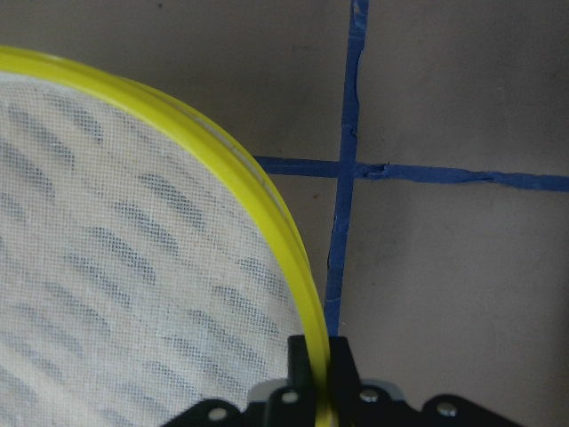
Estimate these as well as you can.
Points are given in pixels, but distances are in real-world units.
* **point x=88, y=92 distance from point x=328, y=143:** 0.151 metres
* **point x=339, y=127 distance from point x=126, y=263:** 0.146 metres
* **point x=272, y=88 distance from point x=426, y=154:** 0.101 metres
